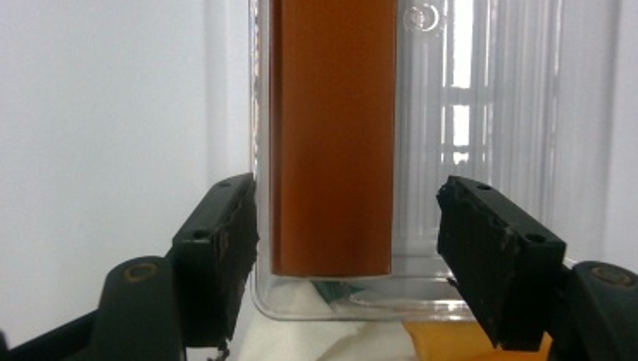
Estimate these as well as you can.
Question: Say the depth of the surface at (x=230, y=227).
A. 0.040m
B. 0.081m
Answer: B

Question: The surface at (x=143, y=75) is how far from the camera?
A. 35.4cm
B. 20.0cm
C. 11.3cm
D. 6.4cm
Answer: B

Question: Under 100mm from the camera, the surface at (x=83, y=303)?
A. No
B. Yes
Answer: A

